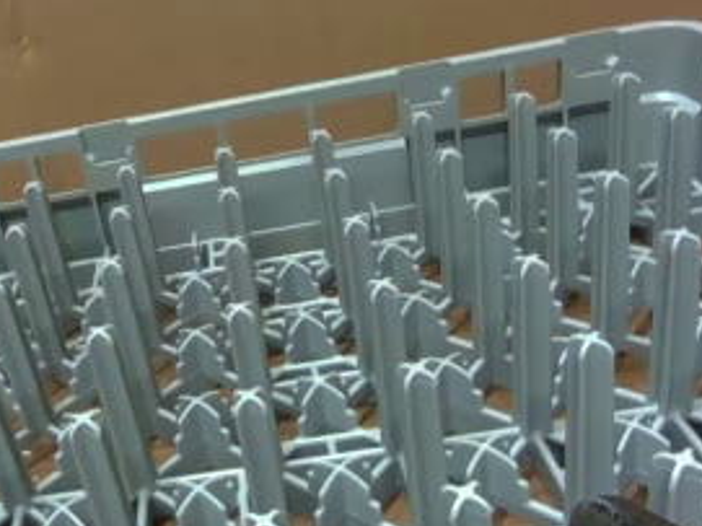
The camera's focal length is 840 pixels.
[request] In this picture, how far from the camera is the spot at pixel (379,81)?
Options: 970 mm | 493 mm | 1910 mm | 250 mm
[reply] 493 mm
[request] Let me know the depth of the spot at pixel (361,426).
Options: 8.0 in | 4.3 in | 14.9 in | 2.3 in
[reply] 14.9 in
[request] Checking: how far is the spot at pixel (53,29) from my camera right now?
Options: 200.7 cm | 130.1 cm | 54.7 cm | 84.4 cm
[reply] 54.7 cm
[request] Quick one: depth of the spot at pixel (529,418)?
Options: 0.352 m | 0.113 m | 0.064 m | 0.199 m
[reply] 0.352 m
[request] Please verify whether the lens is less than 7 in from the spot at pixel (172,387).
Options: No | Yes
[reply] No
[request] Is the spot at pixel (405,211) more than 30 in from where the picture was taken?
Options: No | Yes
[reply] No
